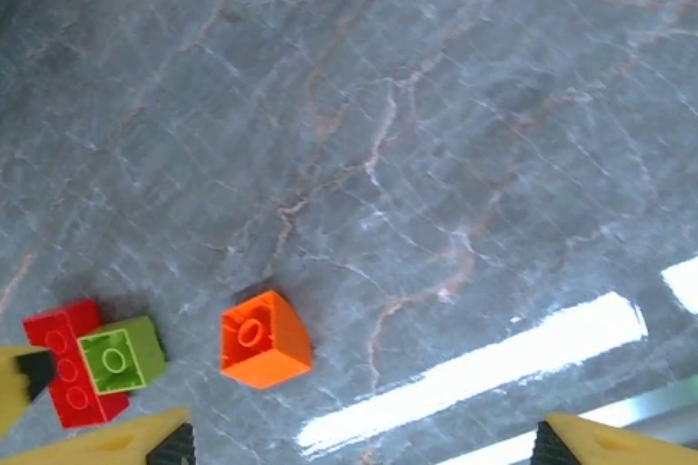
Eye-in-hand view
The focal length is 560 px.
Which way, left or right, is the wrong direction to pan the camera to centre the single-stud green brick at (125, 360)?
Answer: right
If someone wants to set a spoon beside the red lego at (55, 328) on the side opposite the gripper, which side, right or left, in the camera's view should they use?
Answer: left
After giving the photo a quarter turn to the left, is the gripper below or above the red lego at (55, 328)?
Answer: above
